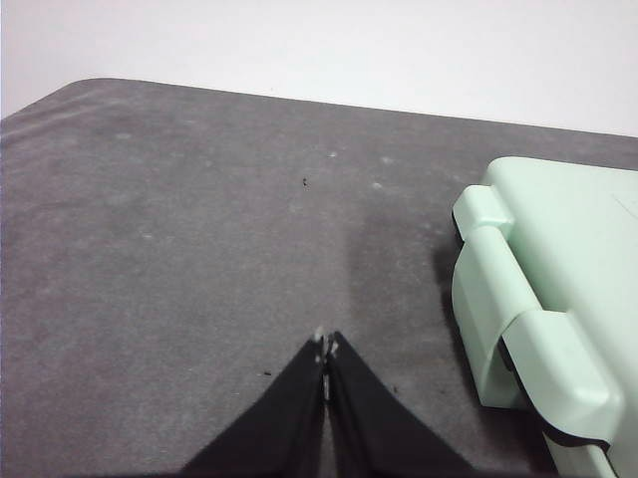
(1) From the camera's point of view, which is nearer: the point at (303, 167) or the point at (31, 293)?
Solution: the point at (31, 293)
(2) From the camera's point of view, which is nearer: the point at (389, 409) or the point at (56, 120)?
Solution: the point at (389, 409)
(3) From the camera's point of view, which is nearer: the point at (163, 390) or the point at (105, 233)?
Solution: the point at (163, 390)
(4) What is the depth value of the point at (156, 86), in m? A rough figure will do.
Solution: 0.66m
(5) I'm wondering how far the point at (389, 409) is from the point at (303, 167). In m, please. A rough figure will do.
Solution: 0.42m
